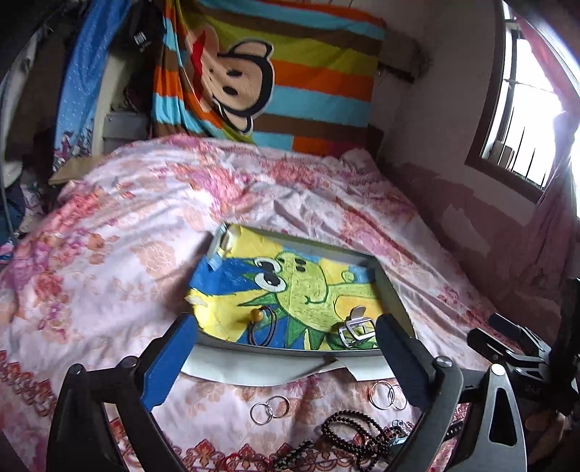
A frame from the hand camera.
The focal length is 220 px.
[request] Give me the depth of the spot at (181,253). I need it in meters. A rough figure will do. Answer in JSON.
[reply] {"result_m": 0.33}
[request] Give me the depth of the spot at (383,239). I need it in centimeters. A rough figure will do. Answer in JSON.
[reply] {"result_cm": 74}
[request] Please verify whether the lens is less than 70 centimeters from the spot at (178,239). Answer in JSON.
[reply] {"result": true}
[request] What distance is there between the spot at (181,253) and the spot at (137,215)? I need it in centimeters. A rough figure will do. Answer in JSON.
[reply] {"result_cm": 12}
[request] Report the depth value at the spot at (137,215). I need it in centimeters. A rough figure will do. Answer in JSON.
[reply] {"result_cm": 33}
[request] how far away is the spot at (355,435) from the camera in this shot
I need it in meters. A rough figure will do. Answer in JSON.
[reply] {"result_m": 0.20}
